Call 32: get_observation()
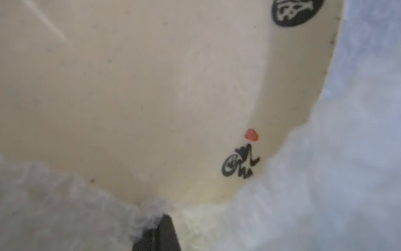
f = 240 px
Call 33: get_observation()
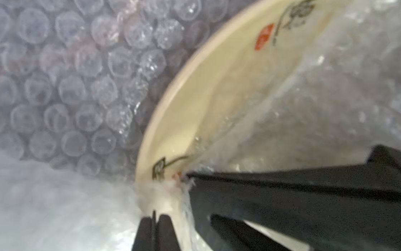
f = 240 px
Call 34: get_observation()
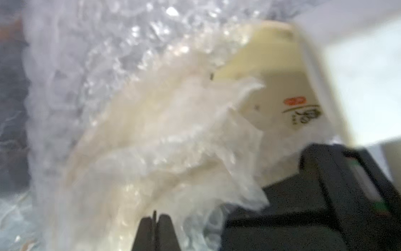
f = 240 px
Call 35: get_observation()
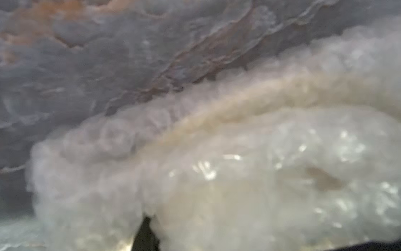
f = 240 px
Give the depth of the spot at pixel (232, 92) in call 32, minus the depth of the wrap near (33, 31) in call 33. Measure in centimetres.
4.4 centimetres
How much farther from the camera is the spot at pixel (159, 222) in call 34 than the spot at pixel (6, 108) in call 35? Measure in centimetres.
3.0 centimetres
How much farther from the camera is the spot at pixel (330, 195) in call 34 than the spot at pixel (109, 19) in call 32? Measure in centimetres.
4.3 centimetres
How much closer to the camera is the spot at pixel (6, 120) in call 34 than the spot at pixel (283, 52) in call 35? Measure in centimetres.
2.4 centimetres
